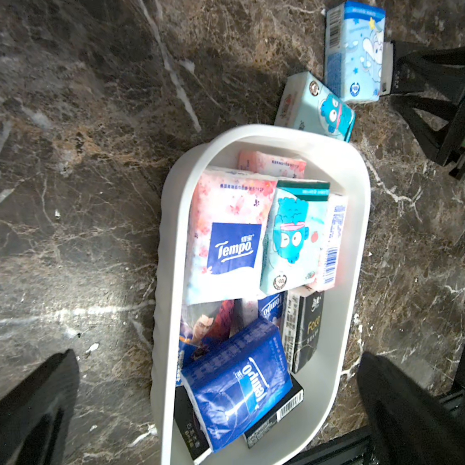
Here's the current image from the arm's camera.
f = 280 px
**Question:** Suppose the picture is spun 180°: on which side of the blue Tempo pack at [238, 380] does the light-blue cartoon pack at [356, 21] land, right or left?
**Answer:** left

**Question:** A person stands across from the camera looking straight at it. To that person, is the blue Tempo pack at [238, 380] on the right or left side of the light-blue cartoon pack at [356, 21]?
**Answer:** right

**Question:** If the photo were rotated 360 degrees, which side would the white box at [336, 165] end up on, right or left?
**Answer:** right

**Question:** Once the picture is rotated 180 degrees, which would have the smaller top-origin y pixel value, the teal cartoon pack at [298, 212] or the light-blue cartoon pack at [356, 21]?
**Answer:** the teal cartoon pack

**Question:** If a scanner read this picture from top to bottom, which of the teal cartoon pack at [298, 212] or the light-blue cartoon pack at [356, 21] would get scanned first?
**Answer:** the light-blue cartoon pack

